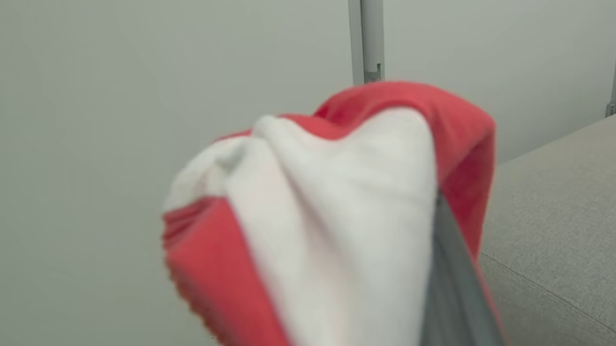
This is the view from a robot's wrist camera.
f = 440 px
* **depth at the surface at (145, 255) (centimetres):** 70.3
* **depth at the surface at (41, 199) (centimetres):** 60.9
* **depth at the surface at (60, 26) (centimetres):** 54.9
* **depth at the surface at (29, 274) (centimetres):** 63.3
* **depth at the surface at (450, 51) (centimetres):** 88.2
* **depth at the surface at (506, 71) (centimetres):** 100.1
